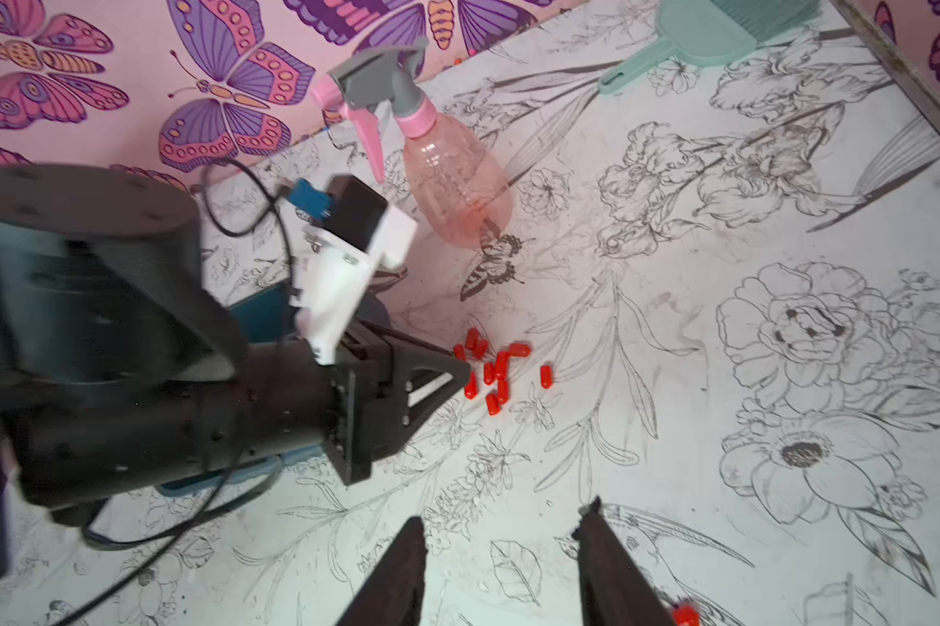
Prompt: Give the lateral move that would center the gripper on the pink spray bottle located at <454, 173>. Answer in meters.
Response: 0.043 left

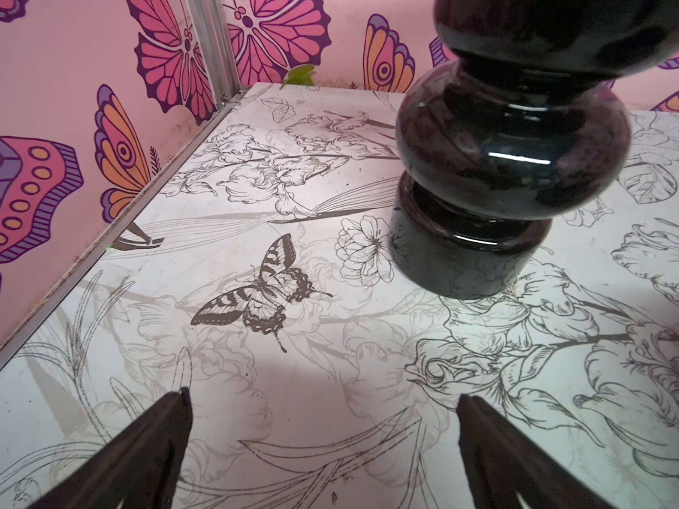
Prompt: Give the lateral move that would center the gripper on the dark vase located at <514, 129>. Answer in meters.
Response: 0.078 right

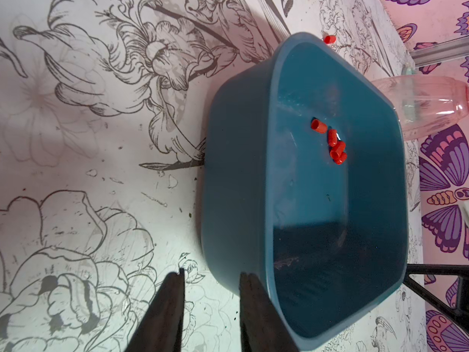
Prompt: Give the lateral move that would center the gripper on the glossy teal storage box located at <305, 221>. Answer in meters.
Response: 0.091 right

